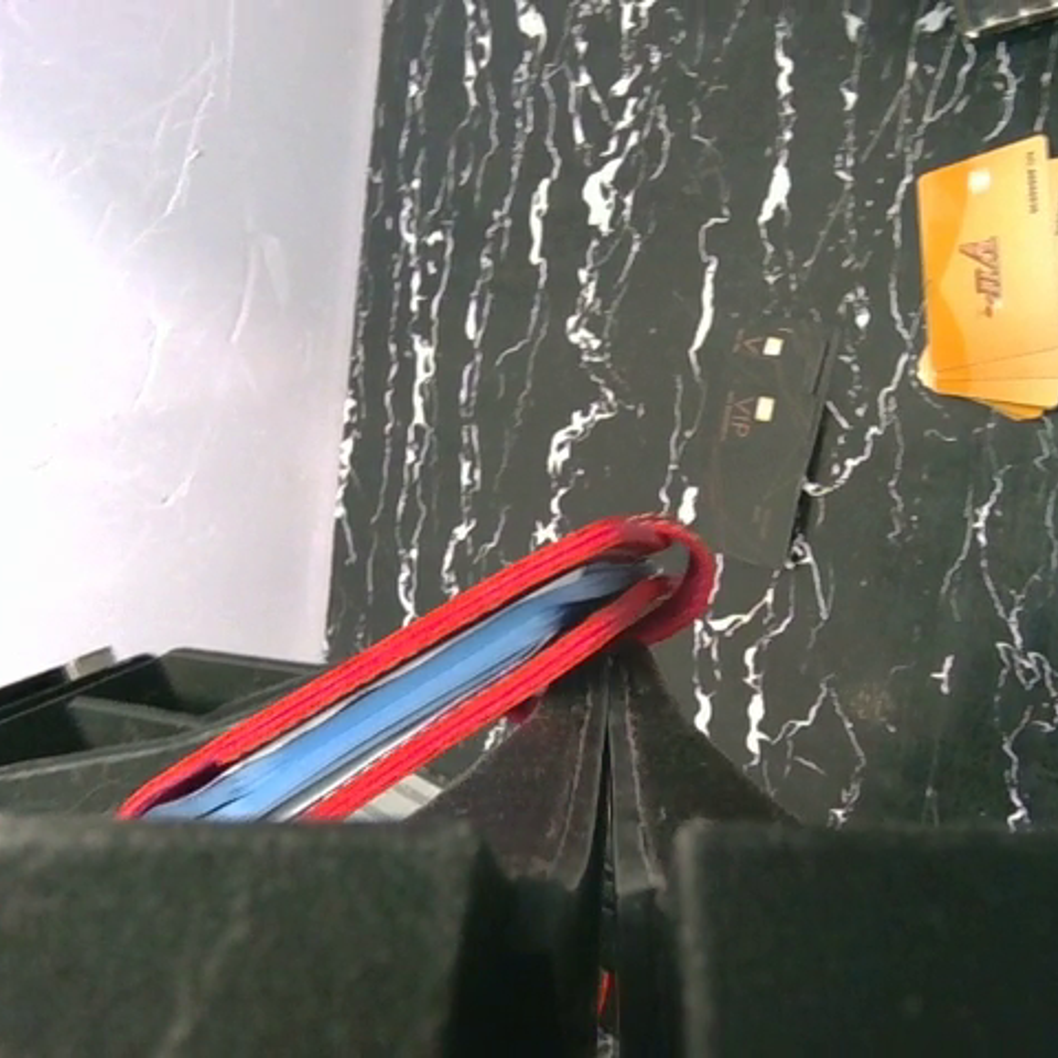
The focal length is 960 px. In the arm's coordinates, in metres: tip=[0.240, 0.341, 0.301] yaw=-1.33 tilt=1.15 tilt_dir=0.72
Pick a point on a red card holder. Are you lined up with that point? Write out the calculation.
Red card holder: pixel (662, 605)
Spot straight below the gripper: (608, 660)
Offset right in the picture: about 0.019 m
Offset up in the picture: about 0.009 m
Picture right, in the arm's axes = (cos(yaw), sin(yaw)) = (cos(-1.33), sin(-1.33)) = (0.238, -0.971)
Picture up, in the arm's axes = (-sin(yaw), cos(yaw)) = (0.971, 0.238)
Move = offset right * picture right + offset up * picture up = 0.019 * (0.238, -0.971) + 0.009 * (0.971, 0.238) = (0.013, -0.016) m
Goal = tip + move = (0.240, 0.341) + (0.013, -0.016) = (0.253, 0.325) m
Length of the move = sqrt(0.013^2 + (-0.016)^2) = 0.021 m
Lined up (within 0.02 m)? 0.021 >= 0.02, so no
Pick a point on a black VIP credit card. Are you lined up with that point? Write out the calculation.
Black VIP credit card: pixel (765, 373)
Spot straight below the gripper: (608, 660)
Offset right in the picture: about -0.167 m (measured in the arm's xy plane; from this camera angle, the point appears right of the landing spot)
Offset up in the picture: about 0.122 m
Picture right, in the arm's axes = (cos(yaw), sin(yaw)) = (cos(-1.33), sin(-1.33)) = (0.238, -0.971)
Picture up, in the arm's axes = (-sin(yaw), cos(yaw)) = (0.971, 0.238)
Move = offset right * picture right + offset up * picture up = -0.167 * (0.238, -0.971) + 0.122 * (0.971, 0.238) = (0.079, 0.191) m
Goal = tip + move = (0.240, 0.341) + (0.079, 0.191) = (0.319, 0.532) m
Length of the move = sqrt(0.079^2 + 0.191^2) = 0.207 m
Lined up (within 0.02 m)? 0.207 >= 0.02, so no
